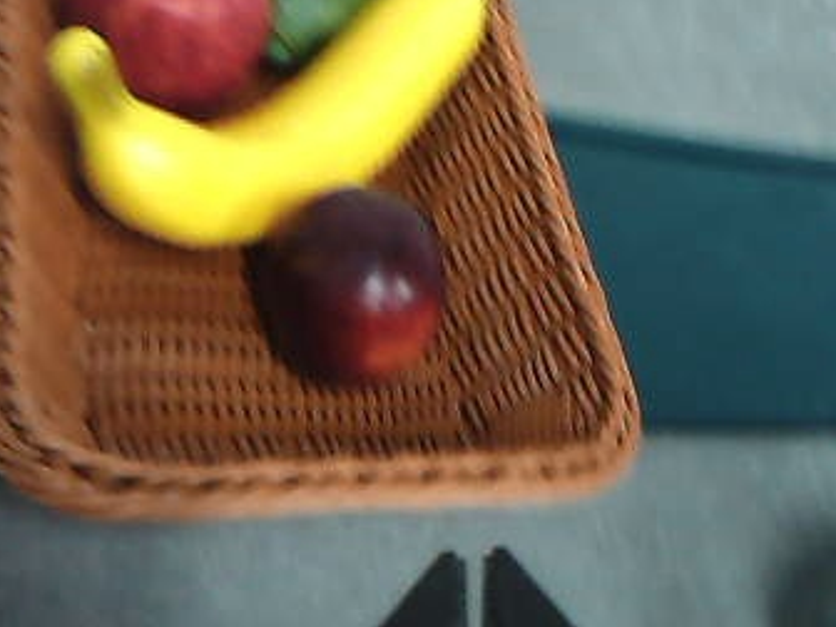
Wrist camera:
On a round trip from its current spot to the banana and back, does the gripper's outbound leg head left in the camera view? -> yes
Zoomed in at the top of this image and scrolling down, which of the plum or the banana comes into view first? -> the banana
